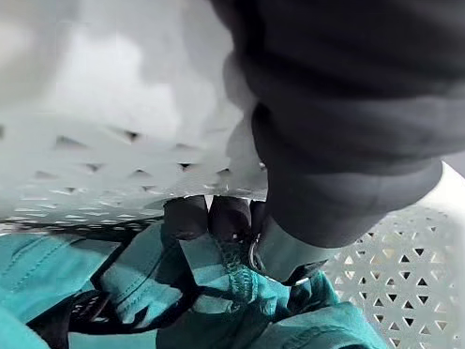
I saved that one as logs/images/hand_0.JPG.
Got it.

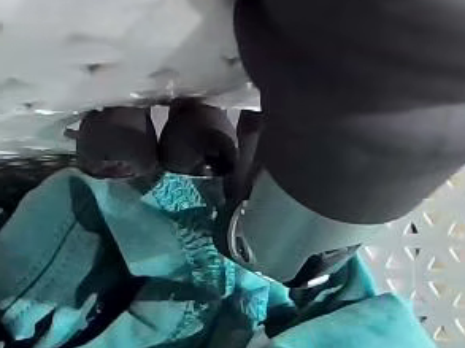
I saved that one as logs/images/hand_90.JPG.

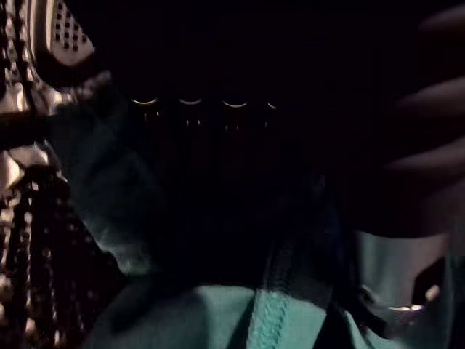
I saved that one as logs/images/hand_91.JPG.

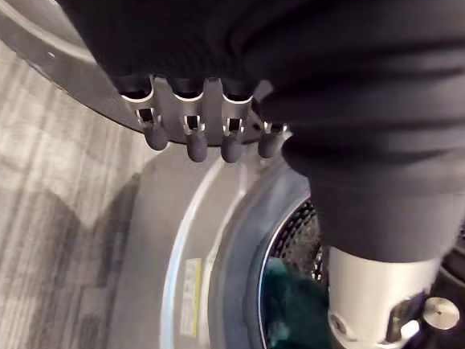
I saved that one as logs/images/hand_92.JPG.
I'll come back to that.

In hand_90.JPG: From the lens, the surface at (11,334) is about 13 cm away.
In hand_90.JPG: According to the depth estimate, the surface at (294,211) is 8 cm from the camera.
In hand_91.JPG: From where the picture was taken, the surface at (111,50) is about 6 cm away.
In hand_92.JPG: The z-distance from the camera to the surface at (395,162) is 6 cm.
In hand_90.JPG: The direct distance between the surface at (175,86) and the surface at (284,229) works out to 4 cm.
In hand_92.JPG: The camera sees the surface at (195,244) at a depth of 31 cm.
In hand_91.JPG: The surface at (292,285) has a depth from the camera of 7 cm.
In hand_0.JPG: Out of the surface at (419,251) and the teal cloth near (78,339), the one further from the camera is the surface at (419,251).
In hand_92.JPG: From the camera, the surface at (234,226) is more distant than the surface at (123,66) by 19 cm.
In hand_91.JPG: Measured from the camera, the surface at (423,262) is 6 cm away.
